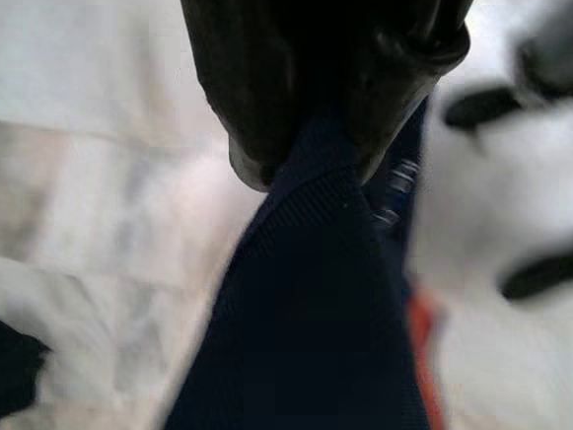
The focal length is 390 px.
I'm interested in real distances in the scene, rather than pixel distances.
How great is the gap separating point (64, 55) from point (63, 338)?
60.0 cm

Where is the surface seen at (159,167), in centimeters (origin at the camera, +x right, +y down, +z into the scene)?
(-24.7, -9.2, 75.0)

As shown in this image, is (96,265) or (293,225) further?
(96,265)

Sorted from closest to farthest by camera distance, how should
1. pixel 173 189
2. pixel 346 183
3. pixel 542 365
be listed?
pixel 346 183, pixel 542 365, pixel 173 189

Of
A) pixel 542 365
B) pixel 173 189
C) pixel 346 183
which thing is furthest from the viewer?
pixel 173 189

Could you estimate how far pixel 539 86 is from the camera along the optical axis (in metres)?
0.348

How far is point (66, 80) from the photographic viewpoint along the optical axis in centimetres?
79.2

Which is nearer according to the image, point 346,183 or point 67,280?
point 346,183

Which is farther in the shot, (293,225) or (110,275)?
(110,275)

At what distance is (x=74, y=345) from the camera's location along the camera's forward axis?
32.37 inches

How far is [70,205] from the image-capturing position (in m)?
0.800

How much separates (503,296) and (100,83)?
832mm

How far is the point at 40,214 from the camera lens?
2.680 feet

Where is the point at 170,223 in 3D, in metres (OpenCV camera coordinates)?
(-0.226, 0.017, 0.751)

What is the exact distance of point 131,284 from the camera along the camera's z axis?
78.1 centimetres

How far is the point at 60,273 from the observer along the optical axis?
817mm

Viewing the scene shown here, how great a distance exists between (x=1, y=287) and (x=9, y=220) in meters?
0.156

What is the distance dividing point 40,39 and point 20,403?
0.732 metres

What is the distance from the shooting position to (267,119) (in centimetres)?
6.4

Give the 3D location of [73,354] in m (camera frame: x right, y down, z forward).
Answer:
(-0.461, 0.302, 0.824)

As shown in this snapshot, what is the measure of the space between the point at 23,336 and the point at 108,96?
509 mm

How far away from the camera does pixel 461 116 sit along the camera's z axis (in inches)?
23.50

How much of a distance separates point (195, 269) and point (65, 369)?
15.54 inches
